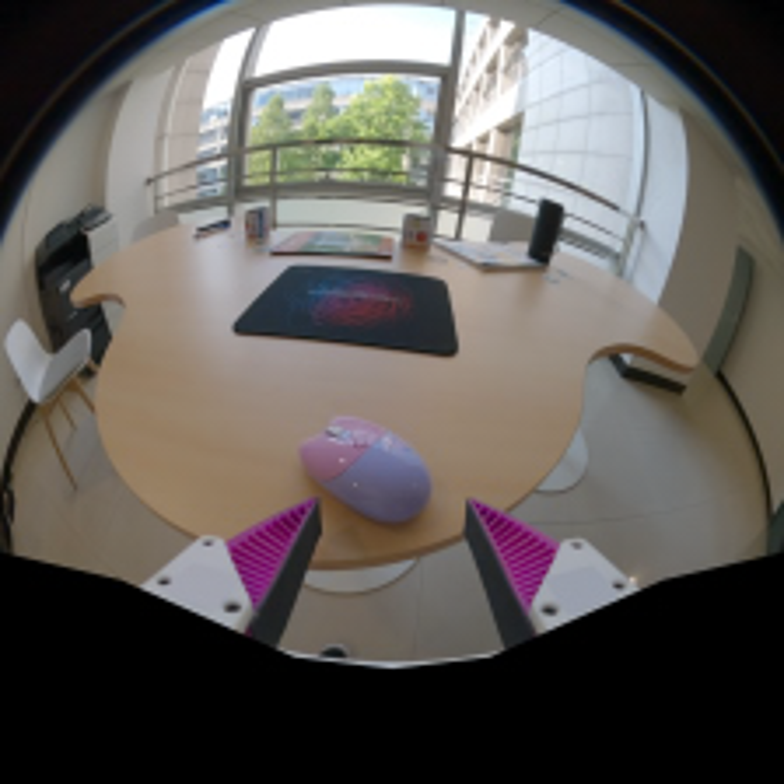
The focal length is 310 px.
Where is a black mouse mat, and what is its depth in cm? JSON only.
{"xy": [351, 309], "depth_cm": 42.1}
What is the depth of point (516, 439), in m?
0.276
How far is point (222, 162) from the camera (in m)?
1.549
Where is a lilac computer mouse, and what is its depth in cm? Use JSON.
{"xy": [365, 467], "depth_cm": 20.0}
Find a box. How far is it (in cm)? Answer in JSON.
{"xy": [257, 225], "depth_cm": 67.5}
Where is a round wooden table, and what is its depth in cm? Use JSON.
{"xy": [211, 404], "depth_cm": 26.5}
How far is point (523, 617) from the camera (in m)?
0.062
